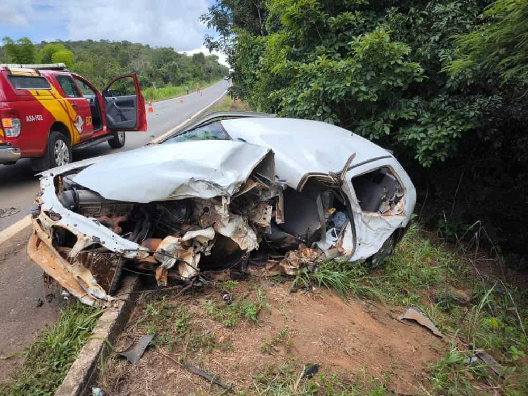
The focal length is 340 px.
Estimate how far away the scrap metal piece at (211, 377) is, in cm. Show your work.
Endpoints: (182, 363), (234, 390)
Physical span ~ 35.8 cm
Apparent span = sqrt((234 - 182)**2 + (390 - 363)**2) = 59 px
Distance = focal length * physical span / apparent span = 340 * 35.8 / 59 = 206.3 cm
